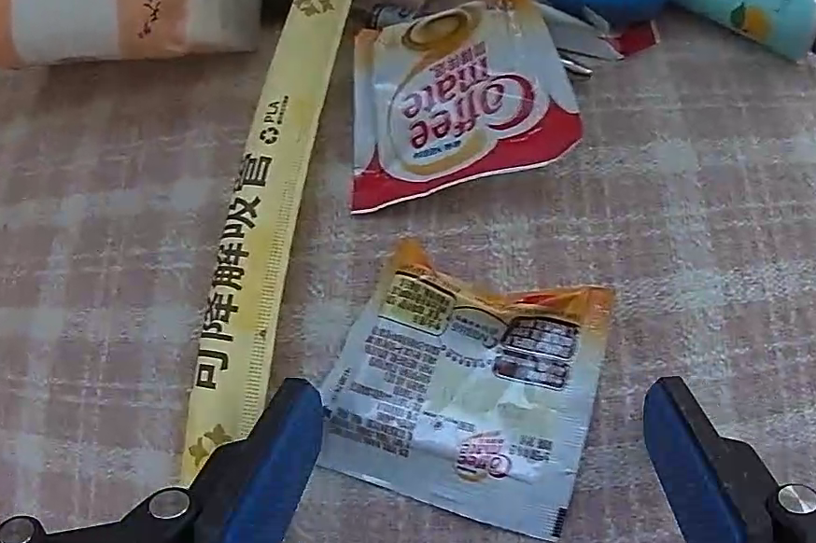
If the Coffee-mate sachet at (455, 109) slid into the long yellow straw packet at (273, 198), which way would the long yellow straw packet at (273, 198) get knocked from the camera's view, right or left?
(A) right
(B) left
(B)

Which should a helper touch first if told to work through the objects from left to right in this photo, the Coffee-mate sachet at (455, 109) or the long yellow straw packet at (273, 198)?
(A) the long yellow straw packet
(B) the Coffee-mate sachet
(A)

